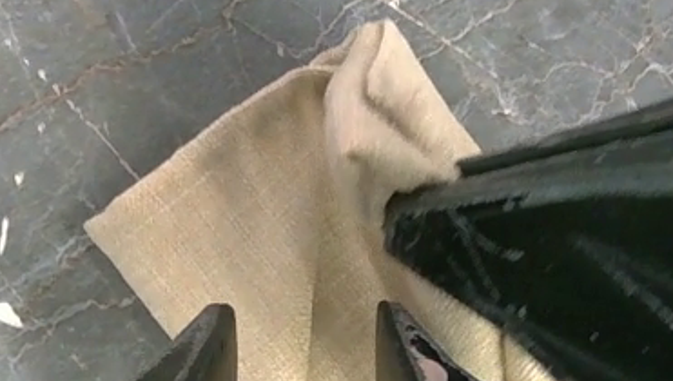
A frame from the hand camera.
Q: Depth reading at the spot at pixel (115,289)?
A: Around 17.9 centimetres
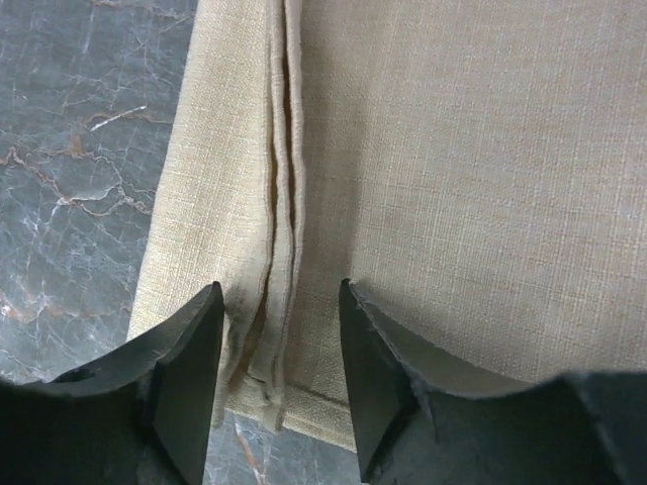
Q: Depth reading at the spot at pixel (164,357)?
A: Around 8.2 centimetres
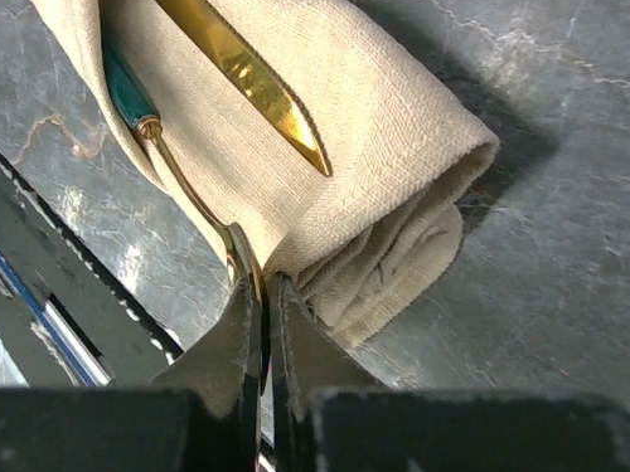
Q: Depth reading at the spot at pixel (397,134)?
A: Around 13.0 centimetres
